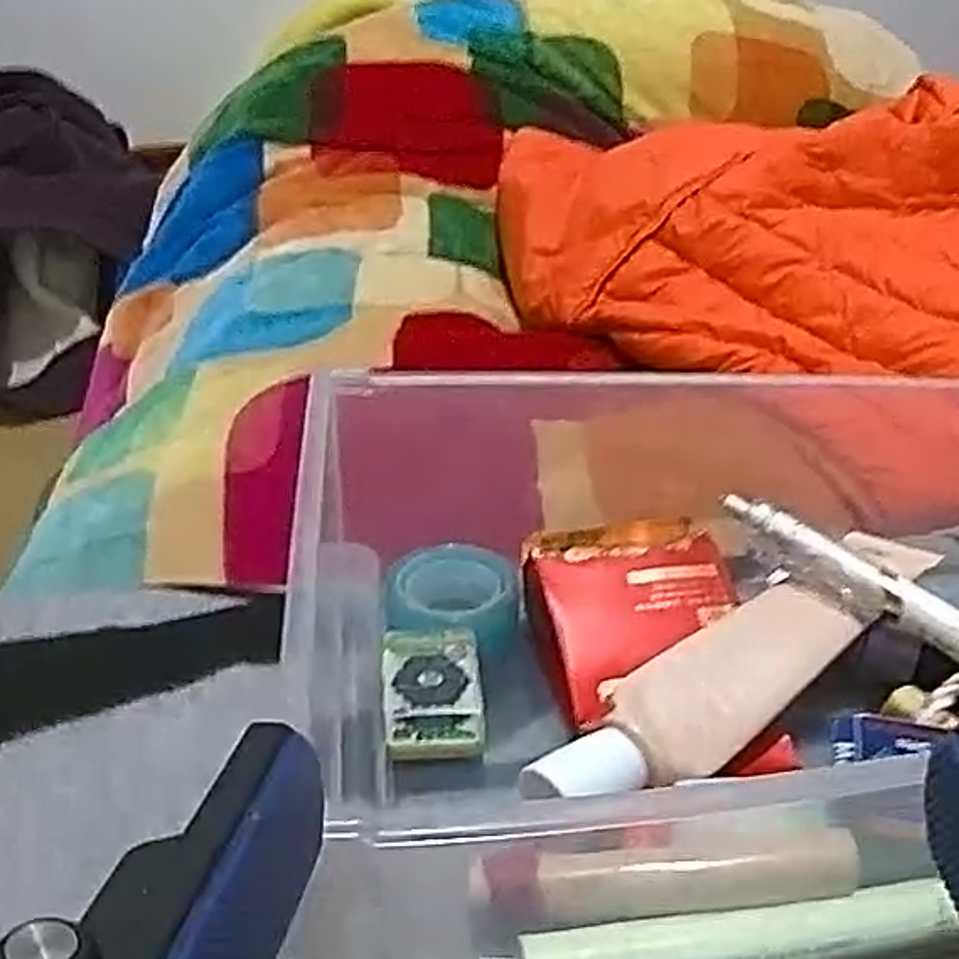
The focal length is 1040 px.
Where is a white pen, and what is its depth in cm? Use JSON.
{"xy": [895, 604], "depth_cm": 27.1}
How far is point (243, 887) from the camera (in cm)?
8.8
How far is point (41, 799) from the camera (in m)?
0.224
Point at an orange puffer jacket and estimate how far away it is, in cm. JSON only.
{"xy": [845, 243], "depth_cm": 62.3}
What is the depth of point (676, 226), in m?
0.626
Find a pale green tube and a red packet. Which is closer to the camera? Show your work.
Pale green tube: pixel (735, 941), depth ≈ 18.9 cm
Red packet: pixel (627, 604), depth ≈ 27.9 cm
Depths: 18.9 < 27.9
Answer: pale green tube
